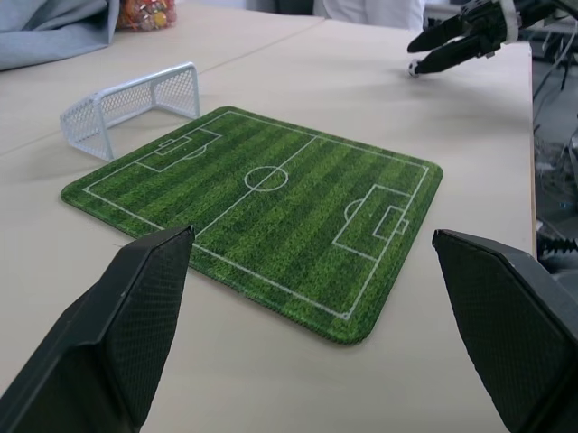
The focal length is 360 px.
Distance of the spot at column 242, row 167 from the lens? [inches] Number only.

11.3

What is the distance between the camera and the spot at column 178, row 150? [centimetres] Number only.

30.5

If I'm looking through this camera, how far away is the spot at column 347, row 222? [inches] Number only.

9.3

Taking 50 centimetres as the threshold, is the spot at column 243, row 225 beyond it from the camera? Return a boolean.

false

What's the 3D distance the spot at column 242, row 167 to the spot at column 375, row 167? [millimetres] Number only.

108

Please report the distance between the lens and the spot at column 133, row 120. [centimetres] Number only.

35.3

